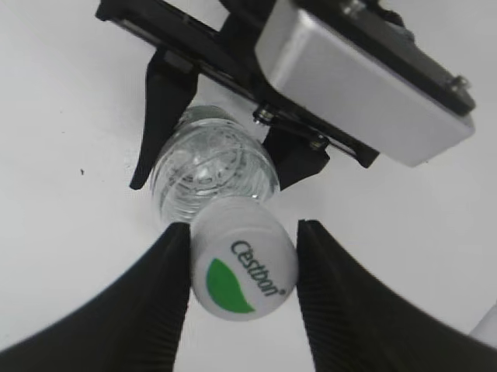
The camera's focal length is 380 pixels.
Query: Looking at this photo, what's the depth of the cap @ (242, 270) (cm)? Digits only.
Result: 10.2
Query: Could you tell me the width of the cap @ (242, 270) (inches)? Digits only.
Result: 1.2
